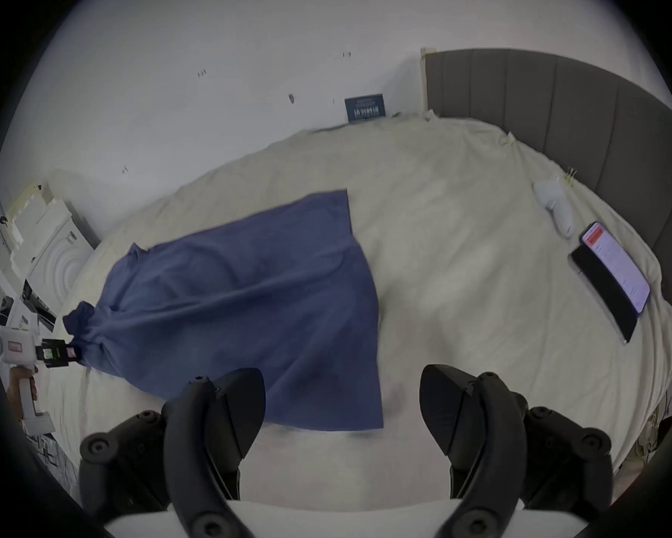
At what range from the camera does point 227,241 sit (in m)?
0.315

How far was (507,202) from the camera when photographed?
0.797 feet

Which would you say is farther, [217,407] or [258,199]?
[258,199]

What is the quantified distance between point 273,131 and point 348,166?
25.85 inches

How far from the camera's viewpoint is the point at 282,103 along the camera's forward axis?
732mm

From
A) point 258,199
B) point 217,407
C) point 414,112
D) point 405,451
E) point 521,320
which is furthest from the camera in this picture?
point 414,112

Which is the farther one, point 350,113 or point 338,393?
point 350,113

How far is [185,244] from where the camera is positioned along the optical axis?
0.347m

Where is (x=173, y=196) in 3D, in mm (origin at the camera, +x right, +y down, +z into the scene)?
(-690, -306, 708)

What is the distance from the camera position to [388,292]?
20.3 cm

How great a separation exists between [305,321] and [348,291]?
2.02 inches

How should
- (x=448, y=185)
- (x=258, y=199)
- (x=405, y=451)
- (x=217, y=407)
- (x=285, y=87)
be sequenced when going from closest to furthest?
(x=217, y=407) → (x=405, y=451) → (x=448, y=185) → (x=258, y=199) → (x=285, y=87)

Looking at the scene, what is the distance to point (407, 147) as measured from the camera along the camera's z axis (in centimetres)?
41.5

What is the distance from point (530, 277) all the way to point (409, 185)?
0.219m

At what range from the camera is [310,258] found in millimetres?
250

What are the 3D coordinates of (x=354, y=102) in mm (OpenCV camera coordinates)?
(76, -744, 770)

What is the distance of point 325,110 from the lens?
2.570ft

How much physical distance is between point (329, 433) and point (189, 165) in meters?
1.181

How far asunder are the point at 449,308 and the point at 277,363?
0.167m

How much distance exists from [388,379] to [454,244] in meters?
0.164

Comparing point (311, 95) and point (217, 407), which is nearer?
point (217, 407)

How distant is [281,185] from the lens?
413 mm

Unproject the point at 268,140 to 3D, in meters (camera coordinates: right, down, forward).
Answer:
(-0.310, -0.583, 0.837)
